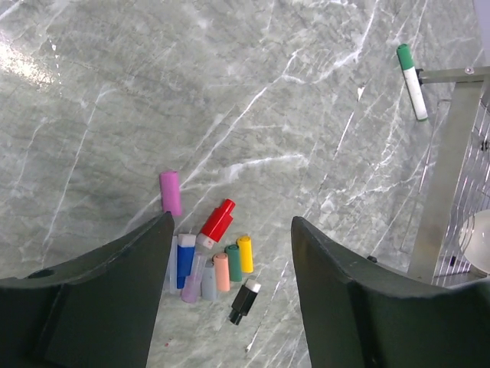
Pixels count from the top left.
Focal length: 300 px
Out of the yellow cap at (243, 241) and the green cap at (403, 54), which is closer to where the gripper's fingertips are?
=> yellow cap
Would translating the gripper in the image's +x direction increase its horizontal distance from the red cap at (217, 224)?
=> yes
Would moving the gripper left take it toward the pink cap at (169, 178)?
=> yes
which direction in depth does the pink cap at (169, 178) travel to get to the green cap at (403, 54): farther from the camera or closer to it?
=> farther
